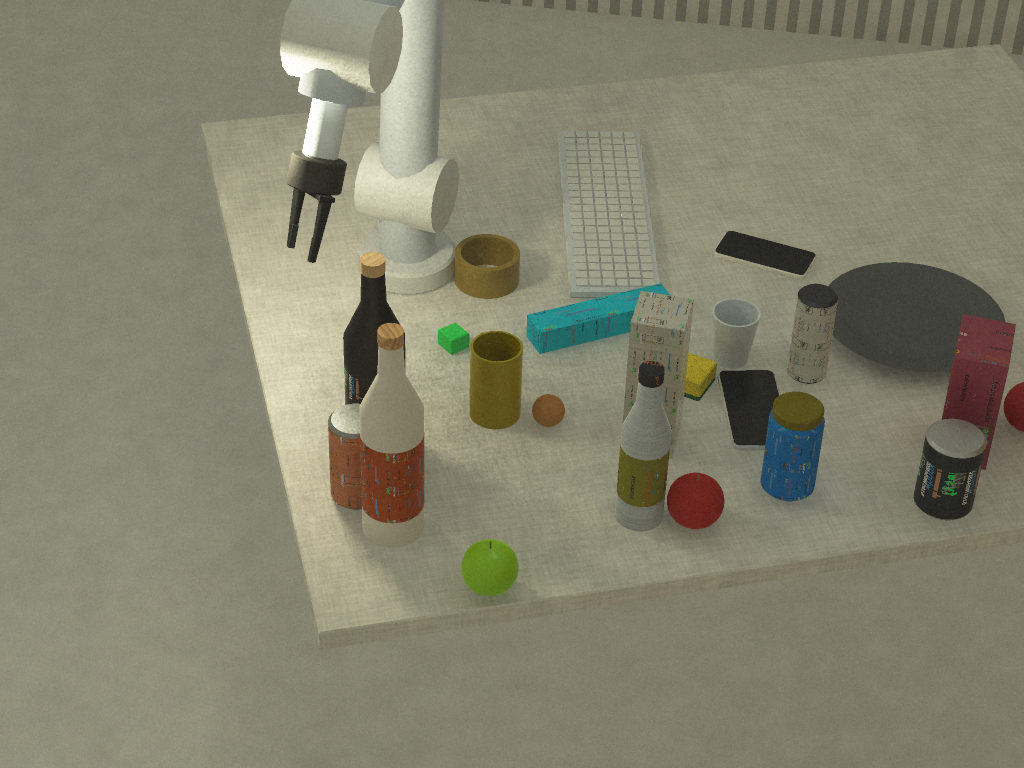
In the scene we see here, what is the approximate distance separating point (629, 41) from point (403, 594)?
316.4cm

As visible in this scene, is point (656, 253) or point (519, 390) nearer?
point (519, 390)

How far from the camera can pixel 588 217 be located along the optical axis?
9.838ft

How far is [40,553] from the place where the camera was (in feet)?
12.23

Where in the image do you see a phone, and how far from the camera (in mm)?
(748, 405), 2674 mm

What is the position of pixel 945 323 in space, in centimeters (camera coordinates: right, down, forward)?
(60.9, -8.5, 283.7)

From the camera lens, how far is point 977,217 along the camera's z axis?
10.032ft

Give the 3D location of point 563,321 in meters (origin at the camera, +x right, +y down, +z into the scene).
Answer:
(0.070, -0.085, 2.760)

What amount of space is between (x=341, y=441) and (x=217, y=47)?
2.99m

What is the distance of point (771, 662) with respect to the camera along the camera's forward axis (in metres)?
3.56

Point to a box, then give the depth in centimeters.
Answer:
[979, 374], 251.0 centimeters

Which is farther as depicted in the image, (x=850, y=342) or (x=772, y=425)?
(x=850, y=342)

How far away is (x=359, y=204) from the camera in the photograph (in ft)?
9.22

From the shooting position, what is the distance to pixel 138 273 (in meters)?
4.43

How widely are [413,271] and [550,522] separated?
1.695 feet

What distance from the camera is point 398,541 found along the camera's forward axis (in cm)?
244.8

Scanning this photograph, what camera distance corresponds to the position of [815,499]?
2.54 m

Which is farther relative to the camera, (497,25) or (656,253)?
(497,25)

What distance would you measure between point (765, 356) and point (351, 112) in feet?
2.85
